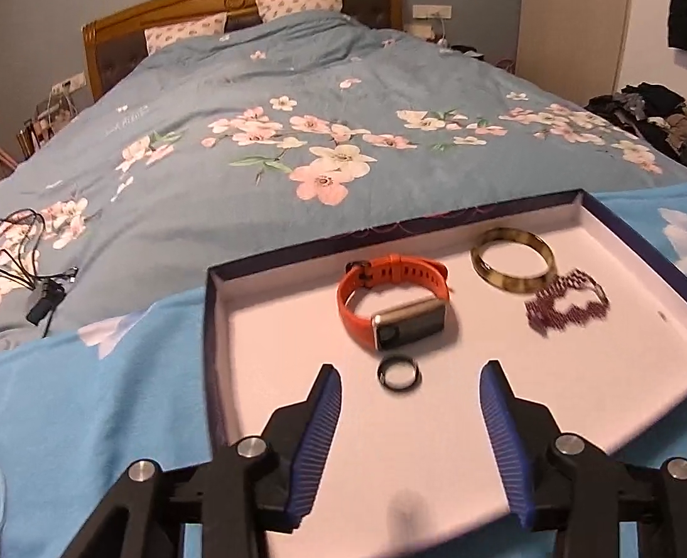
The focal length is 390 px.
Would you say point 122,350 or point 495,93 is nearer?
point 122,350

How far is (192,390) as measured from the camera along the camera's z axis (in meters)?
0.206

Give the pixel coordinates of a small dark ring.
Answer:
[399,373]

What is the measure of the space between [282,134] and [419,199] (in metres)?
0.273

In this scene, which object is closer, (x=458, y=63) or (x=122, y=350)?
(x=122, y=350)

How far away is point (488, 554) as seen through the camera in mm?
126

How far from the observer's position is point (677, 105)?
1.035m

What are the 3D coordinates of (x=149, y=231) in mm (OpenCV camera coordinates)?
(-239, -56, 427)

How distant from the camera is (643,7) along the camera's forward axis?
1050mm

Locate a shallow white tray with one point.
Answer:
(255,347)

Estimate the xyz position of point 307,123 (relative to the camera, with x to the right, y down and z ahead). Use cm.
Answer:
(-7.7, -29.8, 70.5)

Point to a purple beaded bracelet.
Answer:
(567,304)

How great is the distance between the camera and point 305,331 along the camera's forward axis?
0.232 metres

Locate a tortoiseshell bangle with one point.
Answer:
(512, 260)

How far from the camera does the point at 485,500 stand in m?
0.145

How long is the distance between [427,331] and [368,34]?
172.0 cm

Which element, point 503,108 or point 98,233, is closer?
point 98,233

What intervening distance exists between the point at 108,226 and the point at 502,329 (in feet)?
1.654

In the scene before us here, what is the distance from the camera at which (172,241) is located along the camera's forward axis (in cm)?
41.4

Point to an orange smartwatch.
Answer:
(396, 309)

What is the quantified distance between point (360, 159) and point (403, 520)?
0.467 meters

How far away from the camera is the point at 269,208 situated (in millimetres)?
439
